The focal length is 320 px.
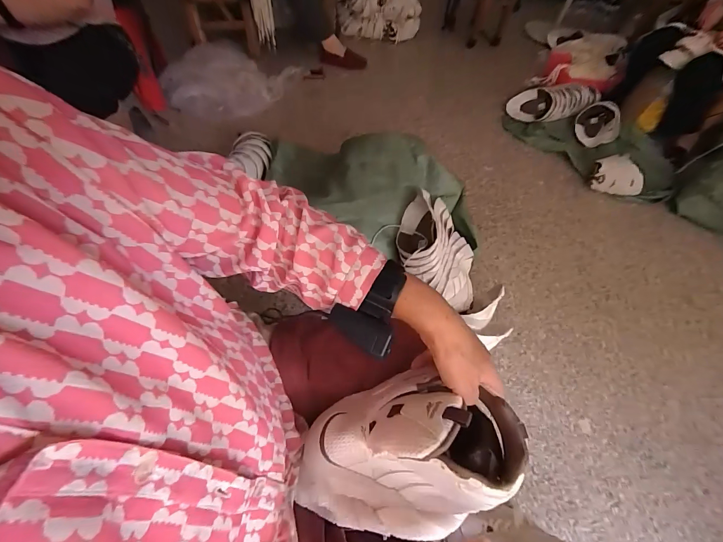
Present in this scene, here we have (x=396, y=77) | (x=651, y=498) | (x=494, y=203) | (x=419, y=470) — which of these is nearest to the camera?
(x=419, y=470)

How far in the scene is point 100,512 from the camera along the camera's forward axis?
6.09 inches

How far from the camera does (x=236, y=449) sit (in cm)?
26.8

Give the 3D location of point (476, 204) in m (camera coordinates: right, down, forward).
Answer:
(0.434, -0.251, 1.217)

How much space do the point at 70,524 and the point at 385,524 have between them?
0.329 m

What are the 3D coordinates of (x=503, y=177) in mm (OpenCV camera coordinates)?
(573, -378, 1305)

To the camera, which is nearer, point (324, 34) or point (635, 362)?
point (635, 362)

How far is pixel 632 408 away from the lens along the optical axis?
0.887m

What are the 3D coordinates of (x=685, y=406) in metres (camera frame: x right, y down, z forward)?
(0.894, 0.374, 0.893)

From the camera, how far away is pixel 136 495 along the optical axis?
0.594 feet

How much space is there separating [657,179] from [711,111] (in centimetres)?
35.9

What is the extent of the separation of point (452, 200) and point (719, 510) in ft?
3.263

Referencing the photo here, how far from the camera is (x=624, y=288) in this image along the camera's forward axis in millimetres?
1098

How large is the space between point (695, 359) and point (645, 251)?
0.404 meters

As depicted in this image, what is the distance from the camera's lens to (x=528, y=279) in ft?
3.525

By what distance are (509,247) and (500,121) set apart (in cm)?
72.6

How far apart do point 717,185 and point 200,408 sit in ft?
5.725

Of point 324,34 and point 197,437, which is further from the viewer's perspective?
point 324,34

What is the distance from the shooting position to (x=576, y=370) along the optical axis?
3.016ft

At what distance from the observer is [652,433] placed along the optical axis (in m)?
0.852

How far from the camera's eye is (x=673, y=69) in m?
1.270

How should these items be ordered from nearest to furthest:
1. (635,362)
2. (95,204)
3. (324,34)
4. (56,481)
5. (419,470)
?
(56,481) → (95,204) → (419,470) → (635,362) → (324,34)

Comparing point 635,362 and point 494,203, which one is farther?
point 494,203
